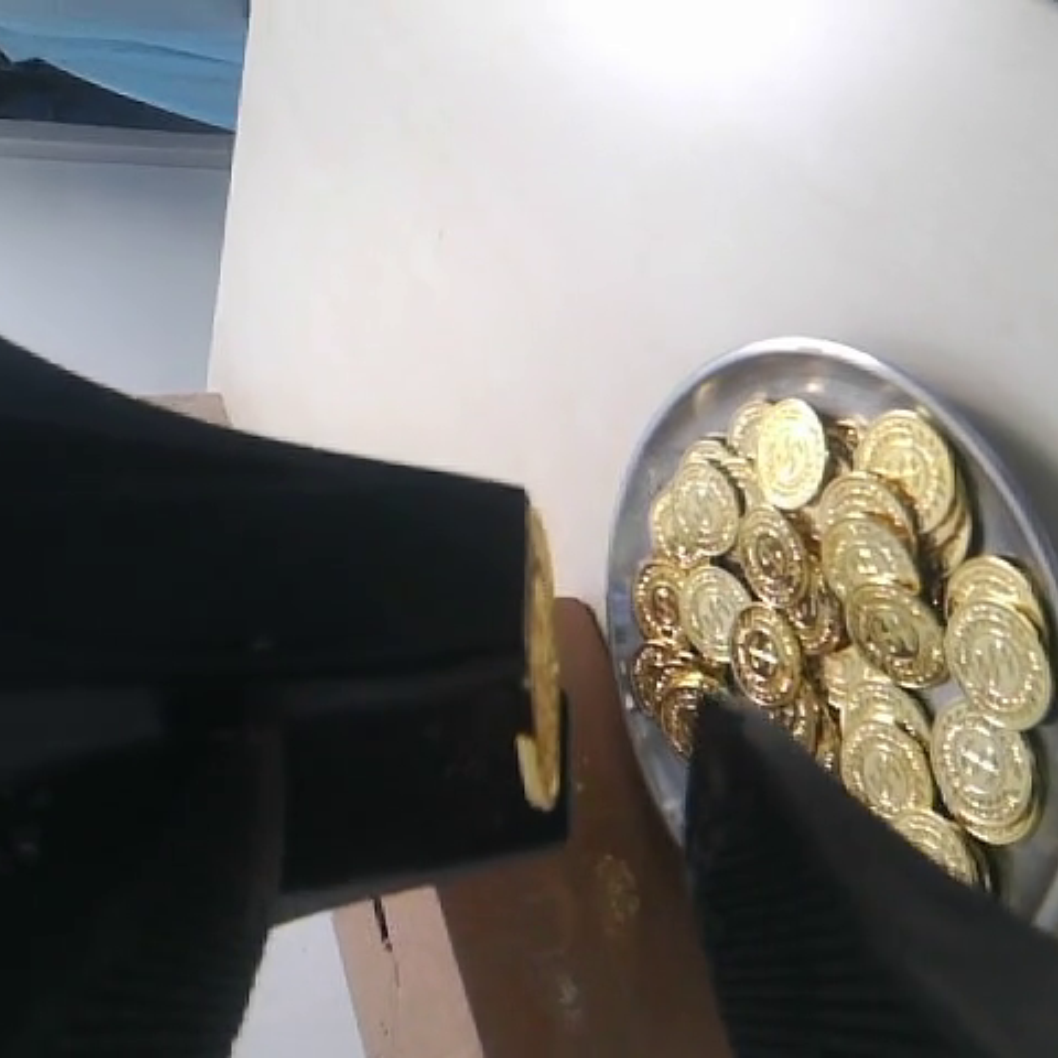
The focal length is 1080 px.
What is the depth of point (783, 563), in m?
0.35
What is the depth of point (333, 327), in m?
0.74
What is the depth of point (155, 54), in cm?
196.6
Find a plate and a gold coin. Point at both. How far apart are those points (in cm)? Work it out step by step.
Plate: at (838, 380), depth: about 32.8 cm
Gold coin: at (790, 461), depth: about 34.4 cm
Difference in the image plane: about 2.6 cm
Depth difference = 34.4 - 32.8 = 1.6 cm
Distance = sqrt(difference in the image plane^2 + depth difference^2) = sqrt(2.6^2 + 1.6^2) = 3.1 cm
